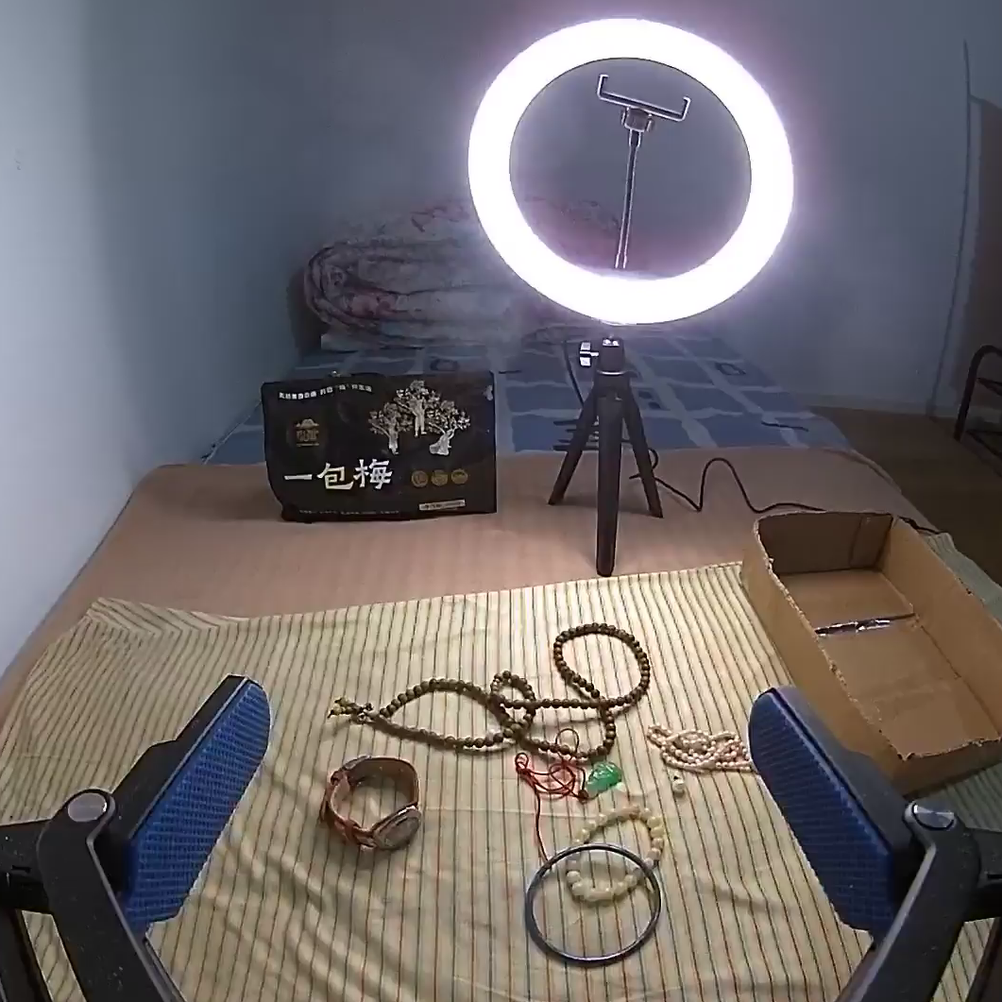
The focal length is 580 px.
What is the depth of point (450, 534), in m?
0.58
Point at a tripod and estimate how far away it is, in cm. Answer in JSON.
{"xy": [607, 408], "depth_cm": 50.5}
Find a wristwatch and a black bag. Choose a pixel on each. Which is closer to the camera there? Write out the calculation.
Wristwatch: pixel (398, 825), depth: about 28.8 cm
Black bag: pixel (366, 446), depth: about 57.1 cm
Comparison: 28.8 < 57.1
Closer to the camera: wristwatch
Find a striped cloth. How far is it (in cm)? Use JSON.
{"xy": [303, 949], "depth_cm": 23.3}
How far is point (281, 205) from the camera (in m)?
1.05
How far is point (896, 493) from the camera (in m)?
0.65
